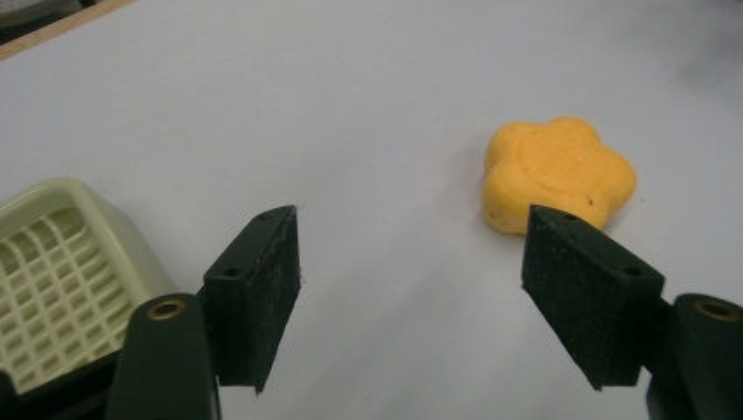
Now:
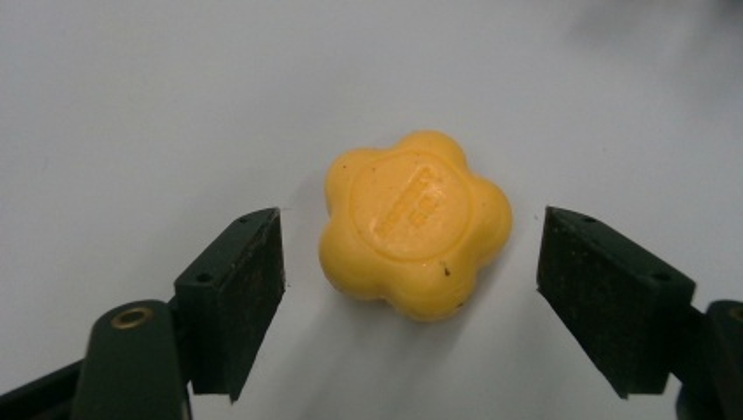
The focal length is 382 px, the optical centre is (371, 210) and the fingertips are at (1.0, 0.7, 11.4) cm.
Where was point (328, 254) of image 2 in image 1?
[499, 182]
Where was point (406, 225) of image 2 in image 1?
[559, 170]
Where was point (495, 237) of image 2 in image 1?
[623, 190]
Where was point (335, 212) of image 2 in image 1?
[504, 157]
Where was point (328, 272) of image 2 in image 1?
[494, 197]
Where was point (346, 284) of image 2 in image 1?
[508, 206]
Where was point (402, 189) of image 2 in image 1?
[556, 148]
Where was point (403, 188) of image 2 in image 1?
[557, 147]
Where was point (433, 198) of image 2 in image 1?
[579, 157]
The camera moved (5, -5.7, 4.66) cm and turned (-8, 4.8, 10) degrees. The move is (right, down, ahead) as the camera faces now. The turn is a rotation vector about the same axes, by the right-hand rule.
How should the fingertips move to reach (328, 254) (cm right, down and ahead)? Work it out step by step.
Same point in image 1: (499, 182)
Lens distortion: small
Without the rotation = (499, 182) rotated by (8, -4.8, -10) degrees = (456, 110)
Parallax in y = 110 - 254 = -144 px
Pixels from centre = 110 - 210 = -100 px
Depth = (focal length * move down - pixels from centre * move ahead) / parallax = (382 * (-5.7) - (-100) * 4.66) / (-144) = (-2177.4 - (-466)) / (-144) = -1711.4 / (-144) = 11.9 cm
Right of the camera = (x - centre x) * depth / focal length = (328 - 371) * 11.9 / 382 = -1.3 cm
Down from the camera = (y - centre y) * depth / focal length = (254 - 210) * 11.9 / 382 = 1.4 cm
Offset = (right, down, depth) - fingertips = (-1.3, 1.4, 11.9) - (1.0, 0.7, 11.4) = (-2.3, 0.7, 0.5) cm
Would closing now pinch that exact spot? maybe
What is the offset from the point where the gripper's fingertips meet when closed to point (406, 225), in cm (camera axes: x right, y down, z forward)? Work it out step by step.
Same point in image 1: (559, 170)
Lens distortion: small
Without the rotation = (559, 170) rotated by (8, -4.8, -10) degrees = (512, 88)
Parallax in y = 88 - 225 = -137 px
Pixels from centre = 88 - 210 = -122 px
Depth = (focal length * move down - pixels from centre * move ahead) / parallax = (382 * (-5.7) - (-122) * 4.66) / (-137) = (-2177.4 - (-568.52)) / (-137) = -1608.88 / (-137) = 11.7 cm
Right of the camera = (x - centre x) * depth / focal length = (406 - 371) * 11.7 / 382 = 1.1 cm
Down from the camera = (y - centre y) * depth / focal length = (225 - 210) * 11.7 / 382 = 0.5 cm
Offset = (right, down, depth) - fingertips = (1.1, 0.5, 11.7) - (1.0, 0.7, 11.4) = (0.1, -0.2, 0.3) cm
Would closing now pinch that exact spot? maybe
